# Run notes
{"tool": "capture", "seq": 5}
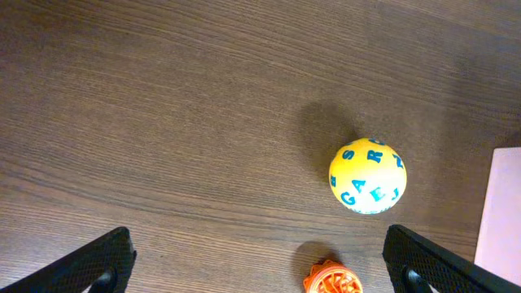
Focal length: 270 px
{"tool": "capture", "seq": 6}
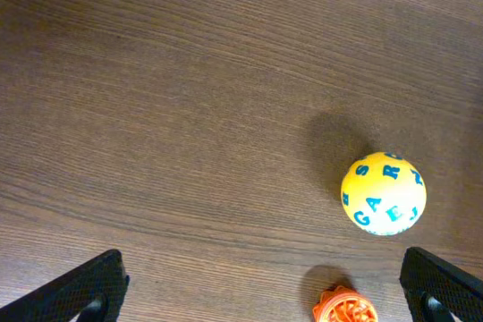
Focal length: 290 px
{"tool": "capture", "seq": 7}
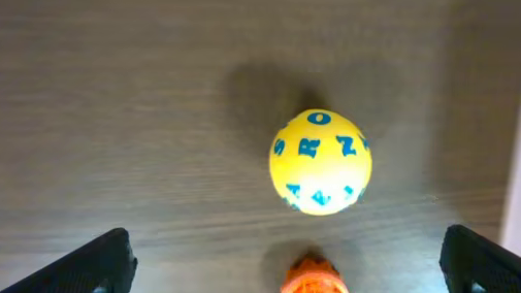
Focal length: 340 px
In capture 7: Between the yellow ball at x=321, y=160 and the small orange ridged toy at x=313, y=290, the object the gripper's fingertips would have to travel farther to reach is the small orange ridged toy.
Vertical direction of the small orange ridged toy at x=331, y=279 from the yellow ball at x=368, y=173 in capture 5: down
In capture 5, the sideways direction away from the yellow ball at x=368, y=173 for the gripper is left.
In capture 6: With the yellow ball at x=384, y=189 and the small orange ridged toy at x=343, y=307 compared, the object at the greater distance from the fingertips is the small orange ridged toy.
